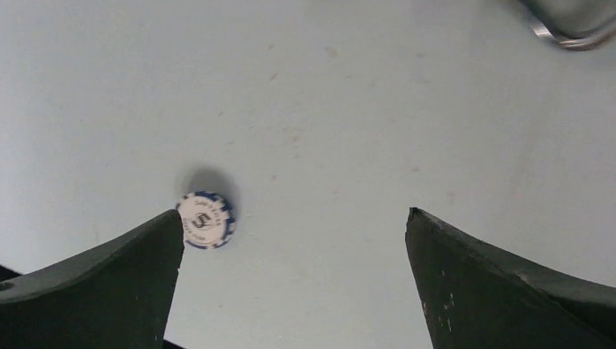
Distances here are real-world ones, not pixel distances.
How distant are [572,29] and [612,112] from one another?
4.8cm

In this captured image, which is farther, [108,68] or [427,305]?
[108,68]

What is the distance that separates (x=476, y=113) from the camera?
0.21 metres

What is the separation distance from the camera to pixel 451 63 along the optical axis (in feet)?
0.69

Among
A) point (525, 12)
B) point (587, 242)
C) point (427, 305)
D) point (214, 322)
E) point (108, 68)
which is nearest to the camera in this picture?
point (427, 305)

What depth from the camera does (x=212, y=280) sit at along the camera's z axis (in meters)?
0.27

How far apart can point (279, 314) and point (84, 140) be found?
0.19 metres

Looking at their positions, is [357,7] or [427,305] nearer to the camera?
[427,305]

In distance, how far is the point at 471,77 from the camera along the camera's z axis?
209 millimetres

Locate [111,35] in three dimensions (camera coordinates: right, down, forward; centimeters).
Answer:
(-13.0, -9.2, 24.5)

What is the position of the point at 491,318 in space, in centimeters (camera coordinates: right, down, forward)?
(4.1, 3.2, 8.6)

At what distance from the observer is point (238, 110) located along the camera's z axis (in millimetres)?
240

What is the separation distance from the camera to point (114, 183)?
10.69 inches

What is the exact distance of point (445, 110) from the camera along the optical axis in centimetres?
21.5

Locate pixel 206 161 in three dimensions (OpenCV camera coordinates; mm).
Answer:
(-68, -9, 252)

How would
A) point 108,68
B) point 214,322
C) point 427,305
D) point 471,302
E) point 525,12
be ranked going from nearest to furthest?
point 471,302, point 427,305, point 525,12, point 108,68, point 214,322

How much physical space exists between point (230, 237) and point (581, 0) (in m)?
0.24

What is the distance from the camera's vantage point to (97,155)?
10.60 inches

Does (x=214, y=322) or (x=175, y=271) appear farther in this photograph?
(x=214, y=322)

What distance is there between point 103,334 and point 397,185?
0.18 metres

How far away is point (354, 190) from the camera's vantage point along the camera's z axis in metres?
0.24

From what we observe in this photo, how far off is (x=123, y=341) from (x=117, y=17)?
0.22 meters

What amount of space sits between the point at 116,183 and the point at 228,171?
0.294 ft
